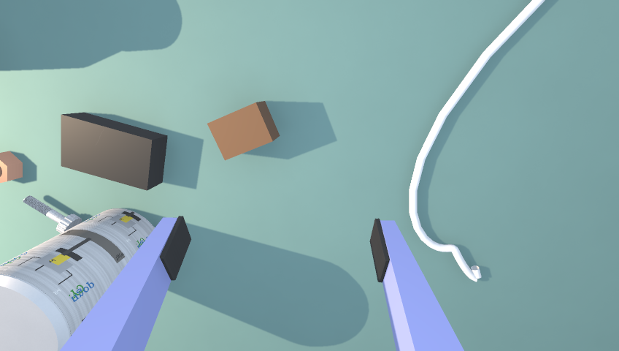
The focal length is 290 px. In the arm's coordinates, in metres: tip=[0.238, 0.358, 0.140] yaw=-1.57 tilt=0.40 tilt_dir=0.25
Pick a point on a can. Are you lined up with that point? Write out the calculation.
Can: at (65, 279)
Spot straight below the gripper: (310, 157)
Offset right in the image: about -0.149 m
Offset up in the image: about -0.065 m
Image right, in the arm's axes = (cos(yaw), sin(yaw)) = (cos(-1.57), sin(-1.57)) = (0.001, -1.000)
Image up, in the arm's axes = (-sin(yaw), cos(yaw)) = (1.000, 0.001)
Move = offset right * image right + offset up * image up = -0.149 * (0.001, -1.000) + (-0.065) * (1.000, 0.001) = (-0.065, 0.149) m
Target = tip + move = (0.238, 0.358) + (-0.065, 0.149) = (0.173, 0.507) m
Distance to move = sqrt((-0.065)^2 + 0.149^2) = 0.163 m
Lined up (within 0.02 m)? 0.163 >= 0.02, so no
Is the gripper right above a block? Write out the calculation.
Block: at (244, 129)
Spot straight below the gripper: (310, 157)
Offset right in the image: about -0.047 m
Offset up in the image: about 0.025 m
Image right, in the arm's axes = (cos(yaw), sin(yaw)) = (cos(-1.57), sin(-1.57)) = (0.001, -1.000)
Image up, in the arm's axes = (-sin(yaw), cos(yaw)) = (1.000, 0.001)
Move = offset right * image right + offset up * image up = -0.047 * (0.001, -1.000) + 0.025 * (1.000, 0.001) = (0.025, 0.047) m
Target = tip + move = (0.238, 0.358) + (0.025, 0.047) = (0.263, 0.405) m
Distance to move = sqrt(0.025^2 + 0.047^2) = 0.053 m
Lined up (within 0.02 m)? 0.053 >= 0.02, so no
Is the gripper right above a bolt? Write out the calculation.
Bolt: at (54, 214)
Spot straight below the gripper: (310, 157)
Offset right in the image: about -0.236 m
Offset up in the image: about -0.060 m
Image right, in the arm's axes = (cos(yaw), sin(yaw)) = (cos(-1.57), sin(-1.57)) = (0.001, -1.000)
Image up, in the arm's axes = (-sin(yaw), cos(yaw)) = (1.000, 0.001)
Move = offset right * image right + offset up * image up = -0.236 * (0.001, -1.000) + (-0.060) * (1.000, 0.001) = (-0.060, 0.236) m
Target = tip + move = (0.238, 0.358) + (-0.060, 0.236) = (0.178, 0.594) m
Distance to move = sqrt((-0.060)^2 + 0.236^2) = 0.244 m
Lined up (within 0.02 m)? 0.244 >= 0.02, so no
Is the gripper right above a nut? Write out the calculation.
Nut: at (9, 167)
Spot straight below the gripper: (310, 157)
Offset right in the image: about -0.269 m
Offset up in the image: about -0.016 m
Image right, in the arm's axes = (cos(yaw), sin(yaw)) = (cos(-1.57), sin(-1.57)) = (0.001, -1.000)
Image up, in the arm's axes = (-sin(yaw), cos(yaw)) = (1.000, 0.001)
Move = offset right * image right + offset up * image up = -0.269 * (0.001, -1.000) + (-0.016) * (1.000, 0.001) = (-0.016, 0.269) m
Target = tip + move = (0.238, 0.358) + (-0.016, 0.269) = (0.222, 0.627) m
Distance to move = sqrt((-0.016)^2 + 0.269^2) = 0.269 m
Lined up (within 0.02 m)? 0.269 >= 0.02, so no
